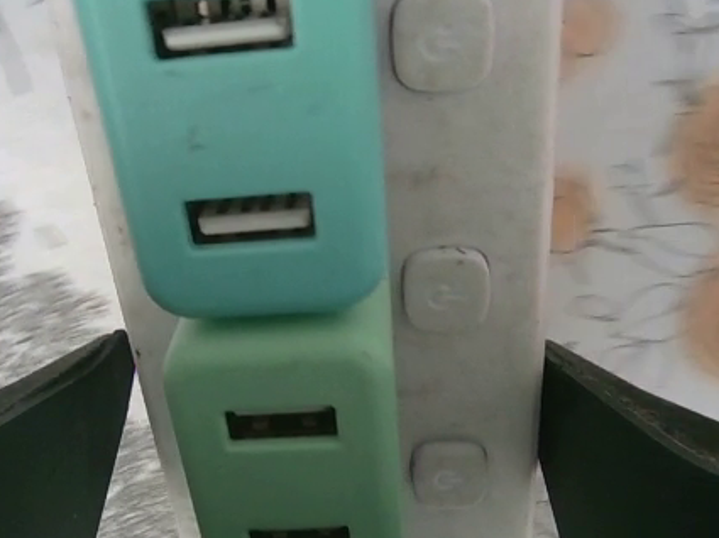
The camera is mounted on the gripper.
In this image, the depth of the spot at x=268, y=126 is roughly 7.2 centimetres.
The range from the camera to the spot at x=273, y=241 is 7.9 centimetres.
From the spot at x=154, y=285 to the spot at x=273, y=241 it is 1.6 centimetres.
The depth gap between the spot at x=154, y=285 and the farther spot at x=694, y=400 is 8.6 centimetres.
Looking at the spot at x=581, y=440 and the spot at x=14, y=484, the one further back is the spot at x=581, y=440.
